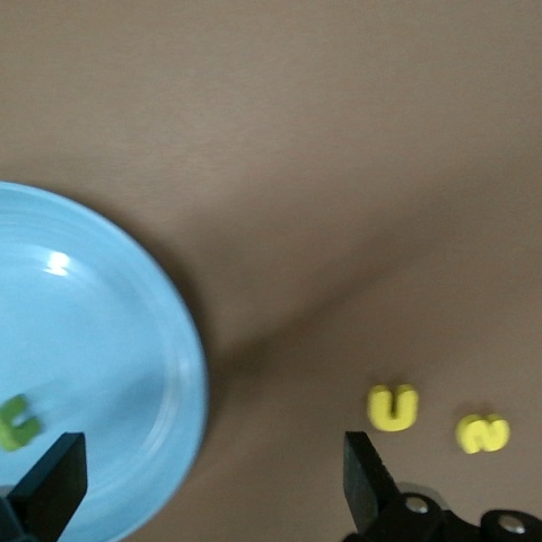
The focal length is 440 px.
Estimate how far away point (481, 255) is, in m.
0.231
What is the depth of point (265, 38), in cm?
20.9
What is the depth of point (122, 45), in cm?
20.8
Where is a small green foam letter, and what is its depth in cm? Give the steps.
Location: (14, 422)
Endpoints: (1, 405), (27, 444)
Size in pixels = sqrt((27 - 1)^2 + (444 - 405)^2) = 47 px
True size: about 2.4 cm
Distance = focal length * true size / size in pixels = 440 * 2.4 / 47 = 22.5 cm
